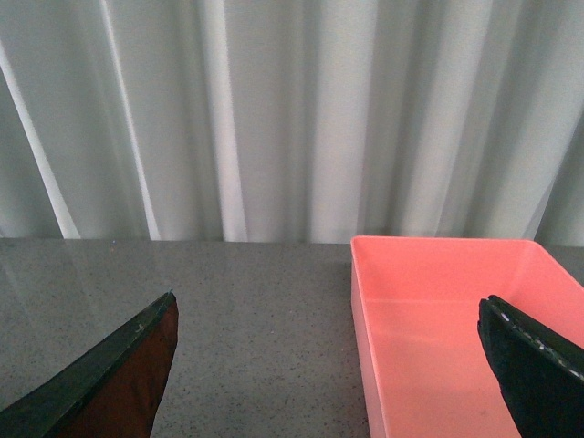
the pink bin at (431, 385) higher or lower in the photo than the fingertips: lower
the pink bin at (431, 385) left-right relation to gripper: right
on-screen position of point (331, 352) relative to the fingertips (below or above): below
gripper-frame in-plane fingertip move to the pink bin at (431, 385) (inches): 6 to the right and 12 down
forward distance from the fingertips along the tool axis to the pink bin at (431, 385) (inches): 7
